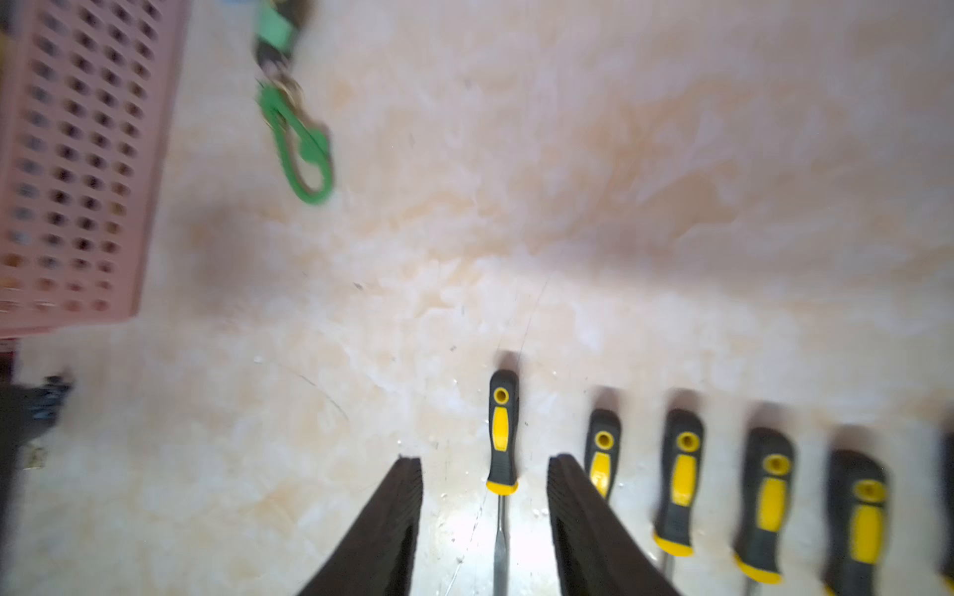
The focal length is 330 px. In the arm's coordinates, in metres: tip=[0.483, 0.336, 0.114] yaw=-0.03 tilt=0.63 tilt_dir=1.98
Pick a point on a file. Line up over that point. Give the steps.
File: at (502, 439)
Going straight down, the gripper lands at: (532, 408)
Offset right in the picture ≈ -0.015 m
Offset up in the picture ≈ -0.013 m
Picture right, in the arm's axes = (cos(yaw), sin(yaw)) = (cos(-0.03), sin(-0.03)) = (1.000, -0.030)
Picture up, in the arm's axes = (-sin(yaw), cos(yaw)) = (0.030, 1.000)
Move = offset right × picture right + offset up × picture up = -0.015 × (1.000, -0.030) + (-0.013) × (0.030, 1.000) = (-0.015, -0.013) m
Target = tip + move = (0.483, 0.336) + (-0.015, -0.013) = (0.468, 0.323) m
Length of the move = √((-0.015)² + (-0.013)²) = 0.01985 m
Lined up before moving (within 0.02 m)? 0.01985 < 0.02, so yes
